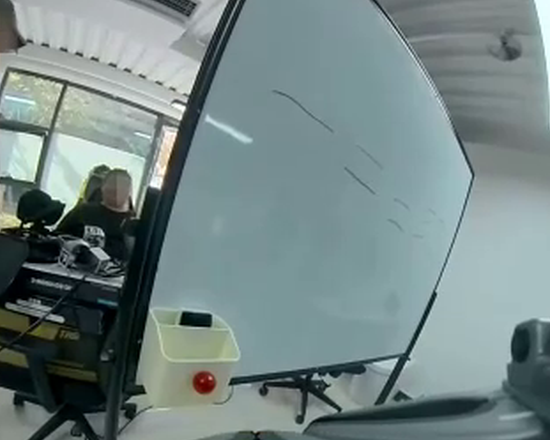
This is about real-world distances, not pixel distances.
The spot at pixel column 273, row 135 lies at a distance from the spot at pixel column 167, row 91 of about 410.2 centimeters.
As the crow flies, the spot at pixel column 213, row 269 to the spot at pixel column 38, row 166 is 415.2 centimeters.
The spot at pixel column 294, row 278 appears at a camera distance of 52.5 centimeters.
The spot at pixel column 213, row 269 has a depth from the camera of 41.1 centimeters.
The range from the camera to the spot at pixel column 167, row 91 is 376.9 centimeters.
